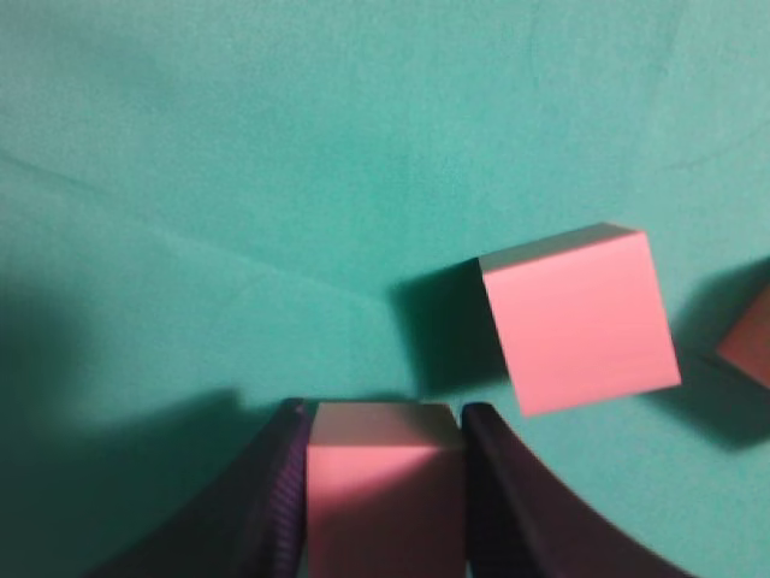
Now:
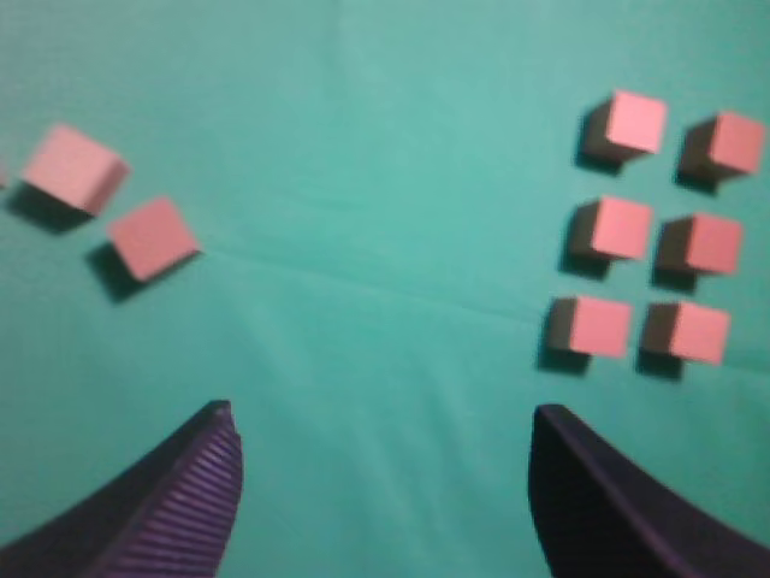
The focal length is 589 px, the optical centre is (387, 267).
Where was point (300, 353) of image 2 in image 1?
out of view
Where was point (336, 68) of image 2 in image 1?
out of view
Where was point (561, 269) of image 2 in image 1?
out of view
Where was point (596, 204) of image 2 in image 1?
out of view
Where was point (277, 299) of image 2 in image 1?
out of view
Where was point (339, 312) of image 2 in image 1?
out of view
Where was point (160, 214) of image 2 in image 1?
out of view
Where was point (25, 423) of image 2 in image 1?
out of view
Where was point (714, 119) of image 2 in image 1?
out of view
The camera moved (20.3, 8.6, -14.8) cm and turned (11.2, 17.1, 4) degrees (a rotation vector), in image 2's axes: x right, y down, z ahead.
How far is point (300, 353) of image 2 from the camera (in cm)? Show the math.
In image 1: out of view, so can't triangulate
Depth ≈ 32.6 cm
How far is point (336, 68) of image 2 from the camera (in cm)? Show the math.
In image 1: out of view, so can't triangulate
Depth ≈ 33.7 cm
